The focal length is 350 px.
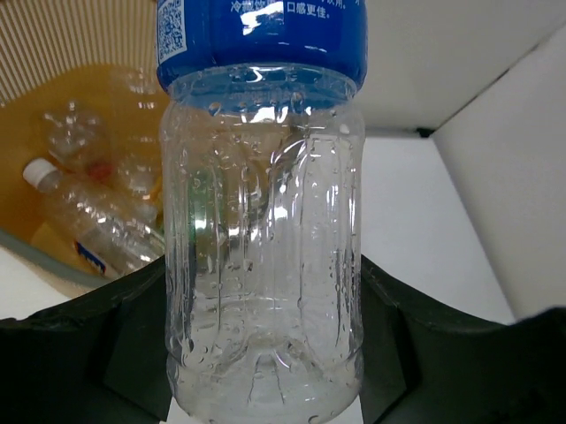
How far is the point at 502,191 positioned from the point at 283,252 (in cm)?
80.0

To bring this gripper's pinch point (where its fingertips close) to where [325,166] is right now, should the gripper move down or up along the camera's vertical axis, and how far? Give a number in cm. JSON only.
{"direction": "up", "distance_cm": 3.1}

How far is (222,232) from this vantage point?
0.095 metres

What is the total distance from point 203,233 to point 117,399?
4.4cm

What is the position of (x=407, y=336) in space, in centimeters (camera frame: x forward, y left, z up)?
(7.0, -2.5, -2.5)

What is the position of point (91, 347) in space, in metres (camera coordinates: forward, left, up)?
(0.067, 0.037, -0.026)

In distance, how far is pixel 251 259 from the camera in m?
0.095

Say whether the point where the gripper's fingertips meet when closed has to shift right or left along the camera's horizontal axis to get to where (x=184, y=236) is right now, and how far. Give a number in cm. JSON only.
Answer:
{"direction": "left", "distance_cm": 2.2}

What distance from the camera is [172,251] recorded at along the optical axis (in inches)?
4.01

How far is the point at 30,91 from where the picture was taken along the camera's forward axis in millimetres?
318

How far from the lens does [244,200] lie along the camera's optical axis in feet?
0.308

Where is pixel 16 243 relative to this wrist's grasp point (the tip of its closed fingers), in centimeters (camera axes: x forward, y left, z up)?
(2.4, 12.9, 0.2)

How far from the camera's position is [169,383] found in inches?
4.20

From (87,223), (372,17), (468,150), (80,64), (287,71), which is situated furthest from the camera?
(468,150)

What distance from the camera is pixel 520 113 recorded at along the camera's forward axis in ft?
2.296

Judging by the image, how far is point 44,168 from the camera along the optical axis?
367mm

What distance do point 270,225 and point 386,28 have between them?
0.567 metres

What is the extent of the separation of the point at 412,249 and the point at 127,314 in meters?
0.666

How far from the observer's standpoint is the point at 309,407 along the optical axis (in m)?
0.095

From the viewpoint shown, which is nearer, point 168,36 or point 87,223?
point 168,36

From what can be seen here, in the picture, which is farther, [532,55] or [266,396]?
[532,55]

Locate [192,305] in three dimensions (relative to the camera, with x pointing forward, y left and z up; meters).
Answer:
(0.098, 0.026, -0.026)

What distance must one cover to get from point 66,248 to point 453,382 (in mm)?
474

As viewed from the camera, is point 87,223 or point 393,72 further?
point 393,72

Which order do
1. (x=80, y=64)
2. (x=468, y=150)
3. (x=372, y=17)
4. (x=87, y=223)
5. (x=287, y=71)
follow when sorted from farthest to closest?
(x=468, y=150) → (x=372, y=17) → (x=87, y=223) → (x=80, y=64) → (x=287, y=71)

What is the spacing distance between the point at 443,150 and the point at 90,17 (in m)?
0.807

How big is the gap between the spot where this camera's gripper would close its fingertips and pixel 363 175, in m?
0.600
